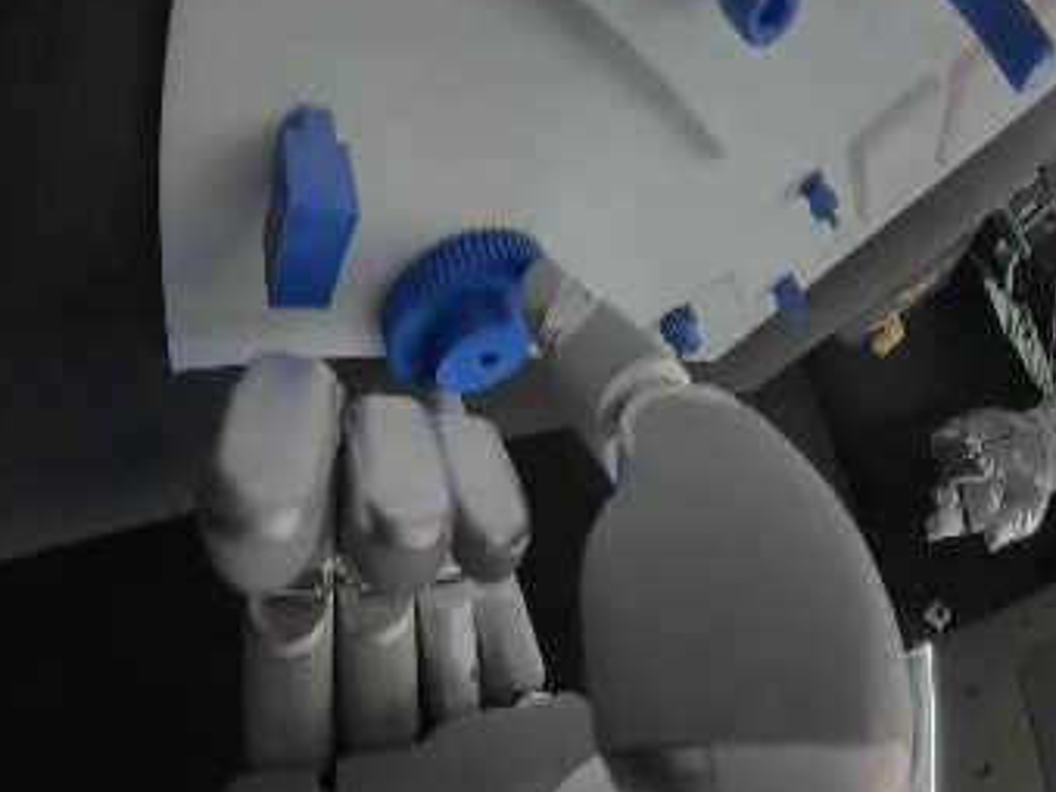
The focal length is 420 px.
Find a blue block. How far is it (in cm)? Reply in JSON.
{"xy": [309, 207], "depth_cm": 5.4}
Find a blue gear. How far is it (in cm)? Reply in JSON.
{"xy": [459, 313], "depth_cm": 12.0}
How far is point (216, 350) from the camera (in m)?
0.101
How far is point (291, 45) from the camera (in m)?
0.052
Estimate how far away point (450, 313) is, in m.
0.121
